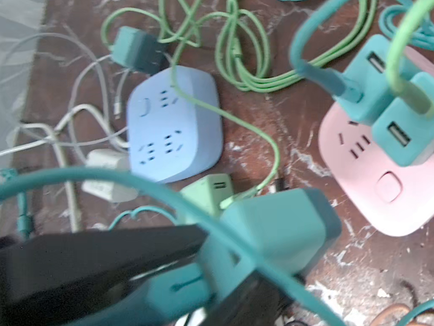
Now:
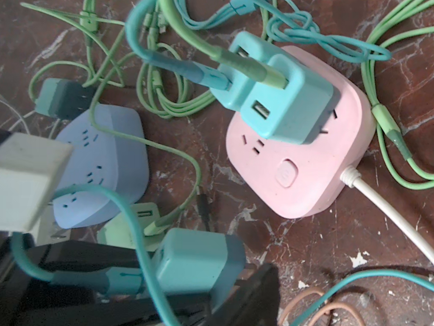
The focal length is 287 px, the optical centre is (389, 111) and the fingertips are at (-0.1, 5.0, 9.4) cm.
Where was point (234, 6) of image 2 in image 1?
out of view
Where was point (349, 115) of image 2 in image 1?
out of view
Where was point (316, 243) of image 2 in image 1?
[402, 256]
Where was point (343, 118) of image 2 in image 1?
out of view
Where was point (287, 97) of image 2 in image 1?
[432, 128]
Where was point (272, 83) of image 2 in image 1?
[412, 107]
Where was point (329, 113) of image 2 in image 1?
out of view
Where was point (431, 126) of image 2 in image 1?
out of view
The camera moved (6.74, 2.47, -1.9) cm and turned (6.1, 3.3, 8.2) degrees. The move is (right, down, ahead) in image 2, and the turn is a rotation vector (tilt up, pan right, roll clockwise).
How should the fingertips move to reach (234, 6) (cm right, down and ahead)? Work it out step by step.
Same point in image 1: out of view, so can't triangulate
Estimated depth ~ 26.2 cm
Right of the camera ~ -14.1 cm
Down from the camera ~ -9.0 cm
From the fingertips = (right, down, depth) - fingertips = (-14.1, -9.0, 26.2) - (-0.1, 5.0, 9.4) = (-14.0, -14.0, 16.8) cm
Would the fingertips close on that exact spot? no
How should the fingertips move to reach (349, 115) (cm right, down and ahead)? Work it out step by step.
Same point in image 1: out of view, so can't triangulate
Estimated depth ~ 18.7 cm
Right of the camera = (x - centre x) * depth / focal length = (349 - 389) * 18.7 / 287 = -2.6 cm
Down from the camera = (y - centre y) * depth / focal length = (115 - 111) * 18.7 / 287 = 0.3 cm
From the fingertips = (right, down, depth) - fingertips = (-2.6, 0.3, 18.7) - (-0.1, 5.0, 9.4) = (-2.5, -4.7, 9.3) cm
Would the fingertips close on that exact spot? no
